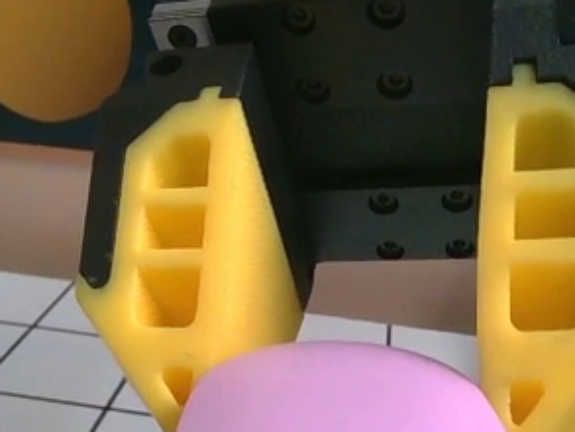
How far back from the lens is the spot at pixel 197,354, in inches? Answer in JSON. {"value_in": 4.5}
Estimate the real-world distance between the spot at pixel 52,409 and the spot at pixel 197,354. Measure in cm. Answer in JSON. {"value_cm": 47.2}
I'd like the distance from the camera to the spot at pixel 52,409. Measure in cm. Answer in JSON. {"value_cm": 54.4}
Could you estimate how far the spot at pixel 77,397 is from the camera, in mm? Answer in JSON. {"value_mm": 563}
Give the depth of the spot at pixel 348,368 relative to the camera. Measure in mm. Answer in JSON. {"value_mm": 95}
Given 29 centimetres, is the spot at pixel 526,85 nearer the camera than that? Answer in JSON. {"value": true}
